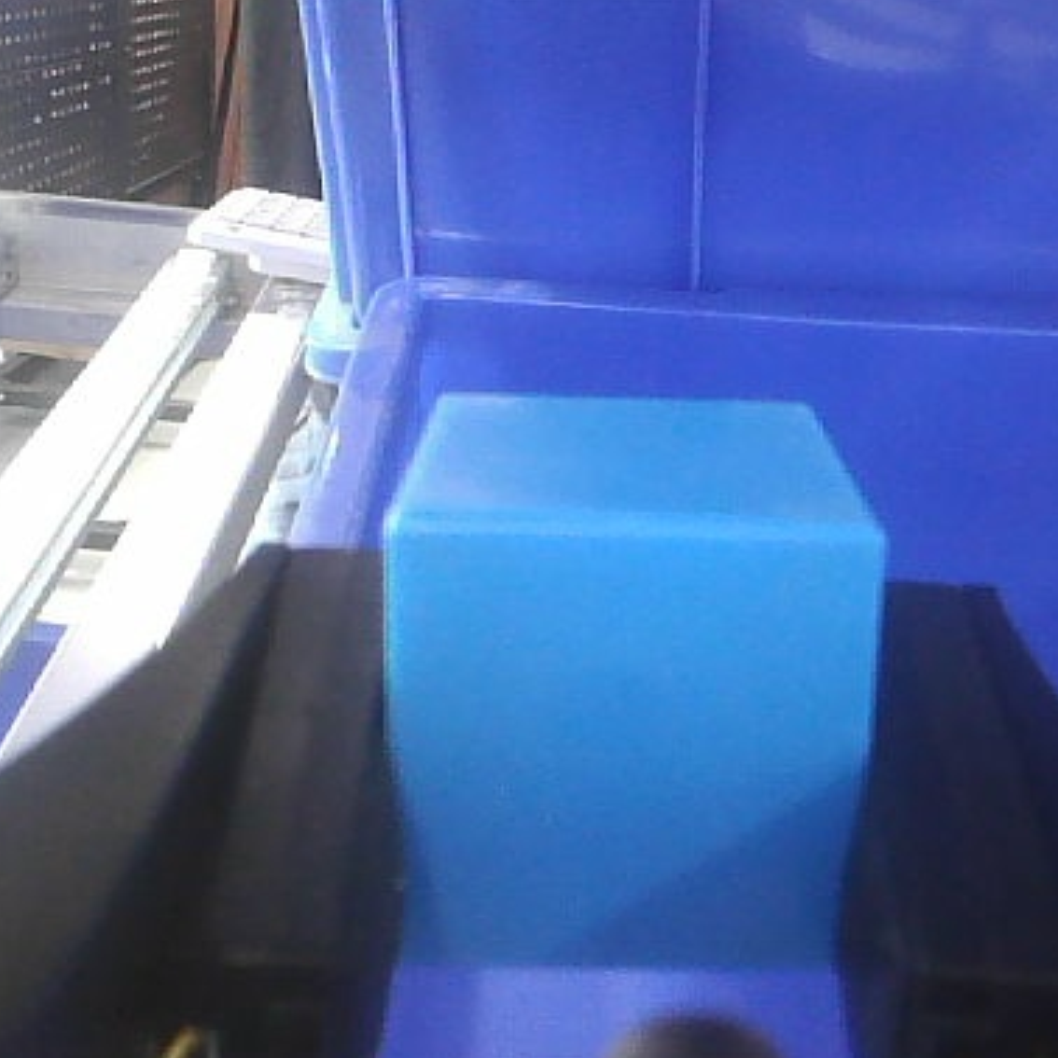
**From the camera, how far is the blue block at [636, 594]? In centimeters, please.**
9.4 cm.

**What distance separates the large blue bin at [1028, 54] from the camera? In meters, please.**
0.431 m.

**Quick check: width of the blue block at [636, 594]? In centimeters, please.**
3.3 cm.

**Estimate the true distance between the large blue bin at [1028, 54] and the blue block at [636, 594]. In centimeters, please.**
37.9 cm.

